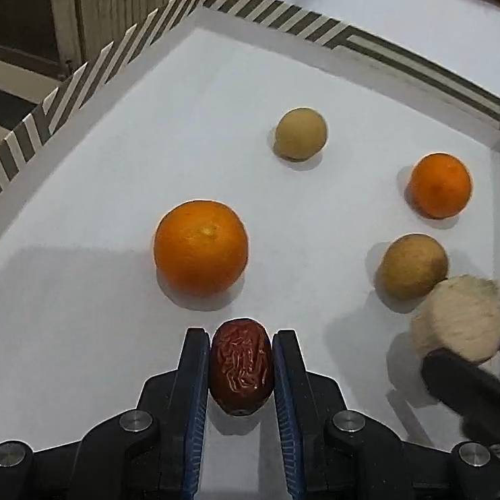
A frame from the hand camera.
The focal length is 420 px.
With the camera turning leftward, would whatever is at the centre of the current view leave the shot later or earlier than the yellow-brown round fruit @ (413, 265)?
Later
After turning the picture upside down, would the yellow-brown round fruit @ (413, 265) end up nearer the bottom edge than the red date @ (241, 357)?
Yes
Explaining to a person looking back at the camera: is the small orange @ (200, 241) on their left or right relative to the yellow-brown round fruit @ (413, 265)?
Right
